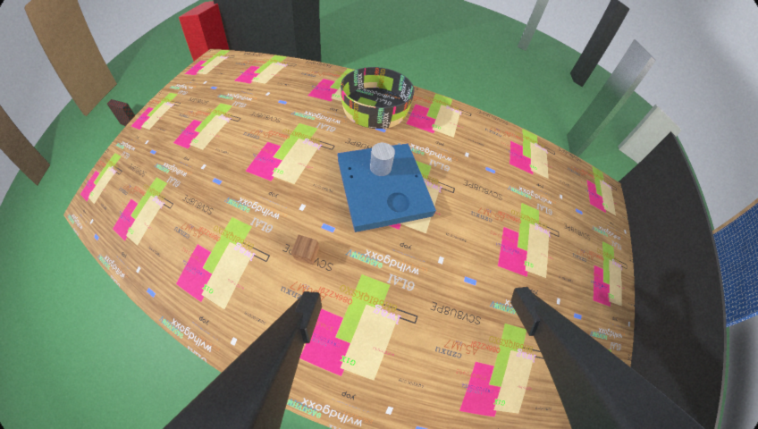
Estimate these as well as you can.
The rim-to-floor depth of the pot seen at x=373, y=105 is 0.047 meters.
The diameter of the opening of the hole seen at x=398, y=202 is 0.032 meters.
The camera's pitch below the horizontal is 62°.
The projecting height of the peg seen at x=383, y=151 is 0.037 meters.
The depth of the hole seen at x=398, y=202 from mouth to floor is 0.005 meters.
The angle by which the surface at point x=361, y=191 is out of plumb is 90°.
